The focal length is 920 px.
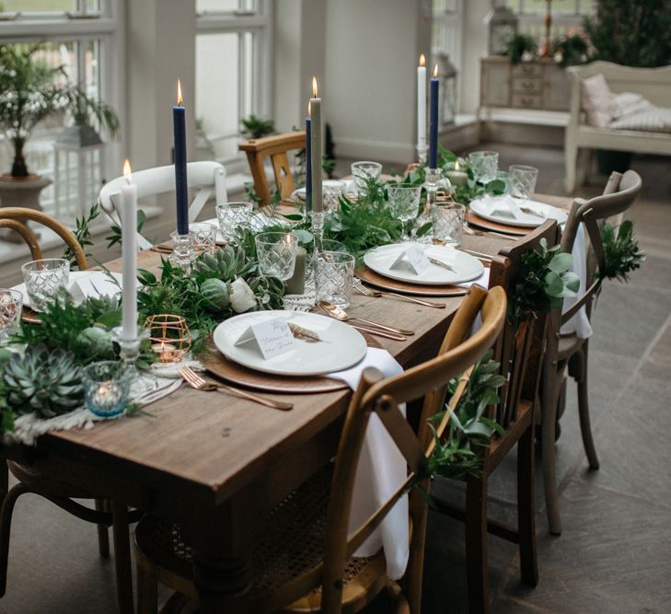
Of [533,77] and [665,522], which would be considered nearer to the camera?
[665,522]

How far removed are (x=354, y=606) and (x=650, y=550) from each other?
1227 millimetres

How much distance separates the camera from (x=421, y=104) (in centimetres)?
257

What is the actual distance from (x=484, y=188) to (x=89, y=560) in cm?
163

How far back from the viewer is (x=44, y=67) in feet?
13.2

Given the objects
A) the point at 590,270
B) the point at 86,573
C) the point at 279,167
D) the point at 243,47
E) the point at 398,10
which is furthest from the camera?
the point at 398,10

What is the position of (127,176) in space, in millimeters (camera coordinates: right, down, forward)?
(-310, -195, 1368)

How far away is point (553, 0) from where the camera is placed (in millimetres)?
8688

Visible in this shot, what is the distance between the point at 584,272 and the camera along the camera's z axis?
8.44 ft

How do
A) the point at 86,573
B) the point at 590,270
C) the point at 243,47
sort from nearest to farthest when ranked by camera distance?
the point at 86,573, the point at 590,270, the point at 243,47

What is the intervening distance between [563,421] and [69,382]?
2166 millimetres

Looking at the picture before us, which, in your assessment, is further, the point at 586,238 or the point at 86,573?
the point at 586,238

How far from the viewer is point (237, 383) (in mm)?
1527

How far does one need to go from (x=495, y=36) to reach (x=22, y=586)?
730cm

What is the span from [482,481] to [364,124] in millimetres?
5906

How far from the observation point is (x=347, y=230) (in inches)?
91.1

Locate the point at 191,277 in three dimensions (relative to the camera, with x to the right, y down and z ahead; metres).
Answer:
(-0.29, -0.06, 1.84)

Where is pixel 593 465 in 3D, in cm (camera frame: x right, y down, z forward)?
(80, 49, 284)

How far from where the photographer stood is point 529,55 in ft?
27.1

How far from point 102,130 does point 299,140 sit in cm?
158

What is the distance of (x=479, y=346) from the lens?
4.45 feet

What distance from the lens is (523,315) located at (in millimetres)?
1925
